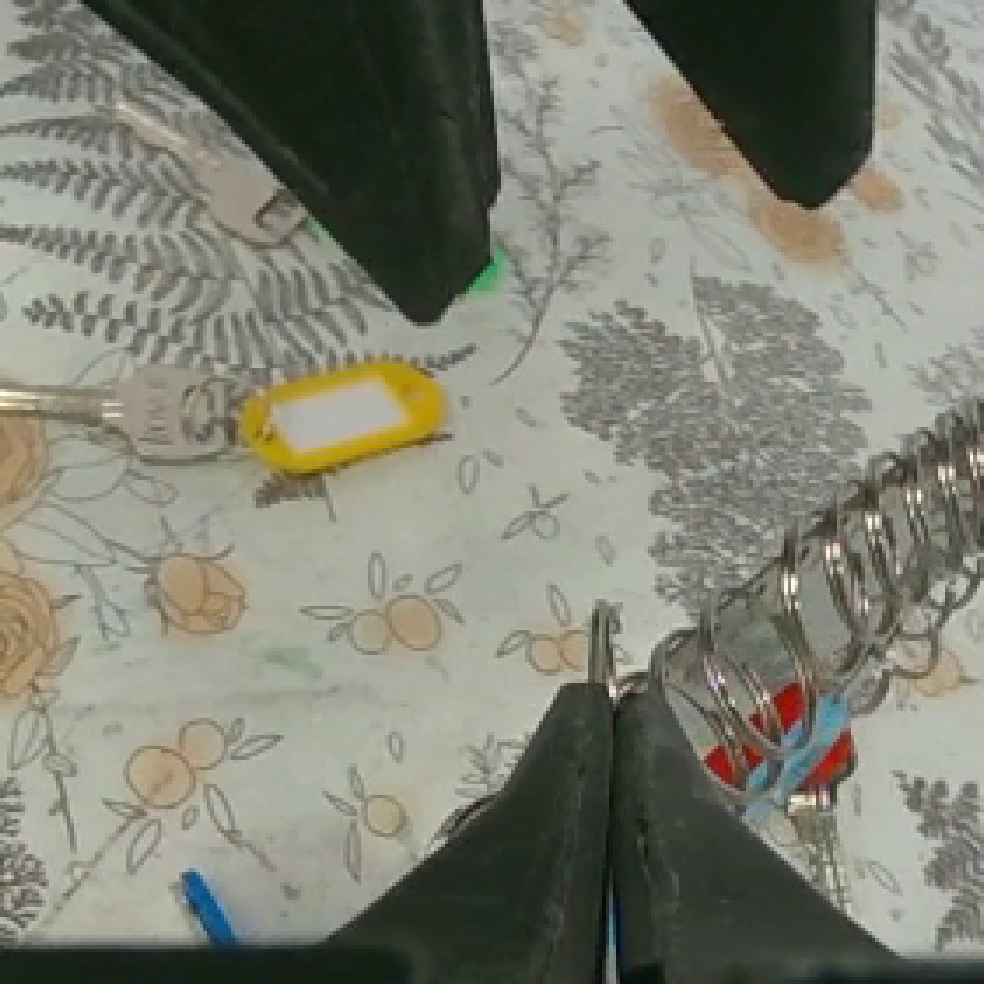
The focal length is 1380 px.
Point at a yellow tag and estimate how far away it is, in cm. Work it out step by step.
Location: (309, 425)
Edge pixels: (245, 444), (437, 389)
Size in pixels = sqrt((437 - 245)**2 + (444 - 389)**2) = 200 px
Physical size ~ 4.6 cm
Distance from the camera = focal length * physical size / size in pixels = 1380 * 4.6 / 200 = 31.7 cm
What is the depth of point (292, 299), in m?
0.315
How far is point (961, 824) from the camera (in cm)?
31.3
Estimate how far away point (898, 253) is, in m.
0.409
